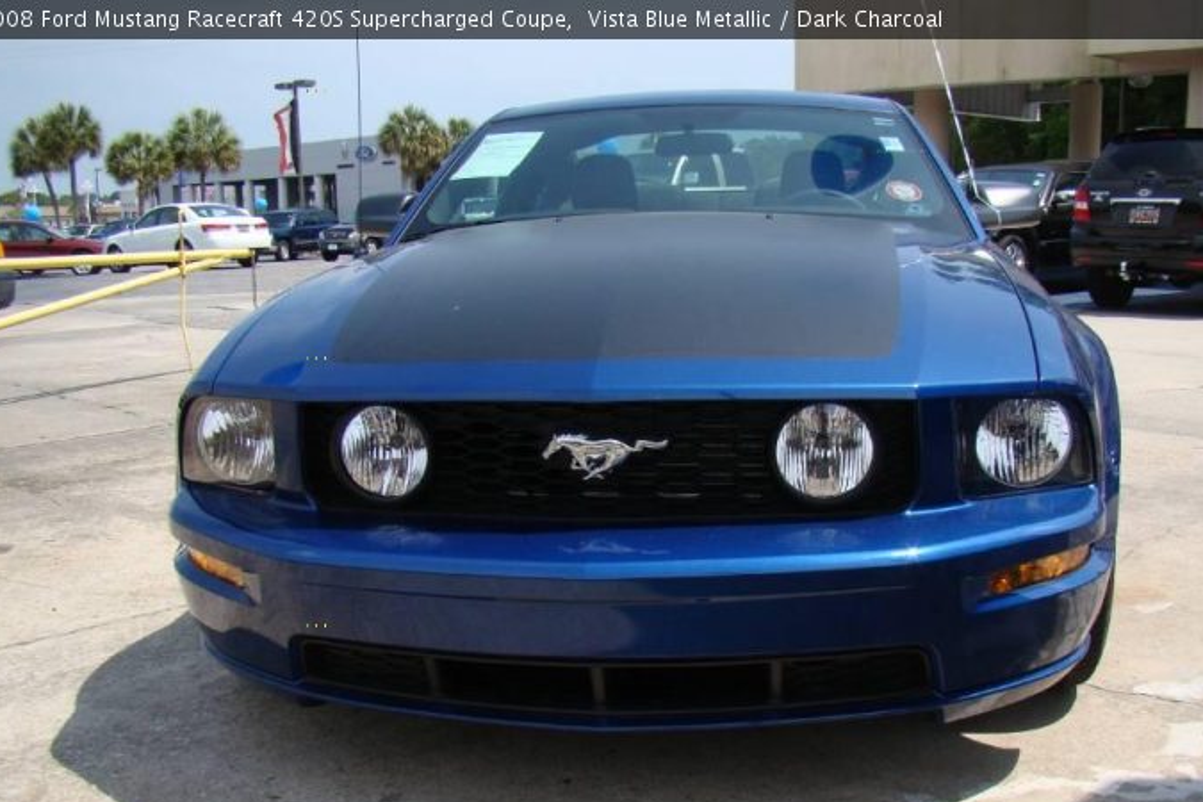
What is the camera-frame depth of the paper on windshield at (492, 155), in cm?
386.1
